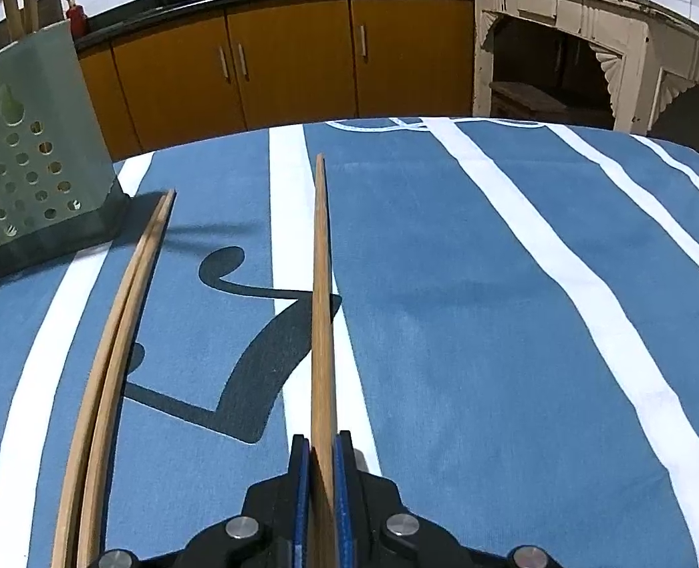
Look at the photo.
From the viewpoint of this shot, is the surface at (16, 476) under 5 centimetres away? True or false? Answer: False
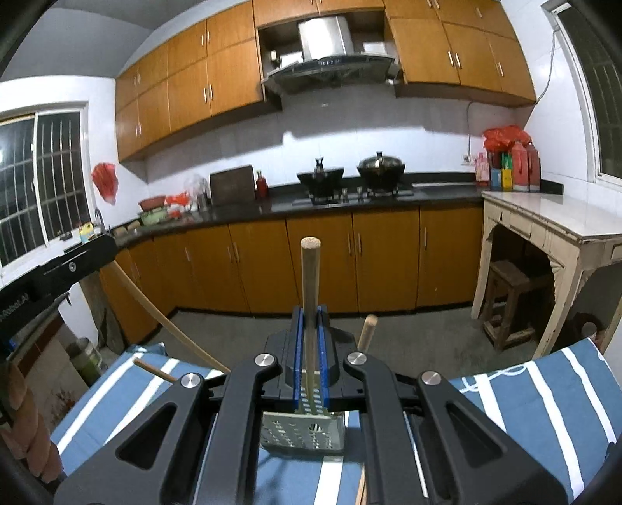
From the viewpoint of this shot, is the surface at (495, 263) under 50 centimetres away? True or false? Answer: False
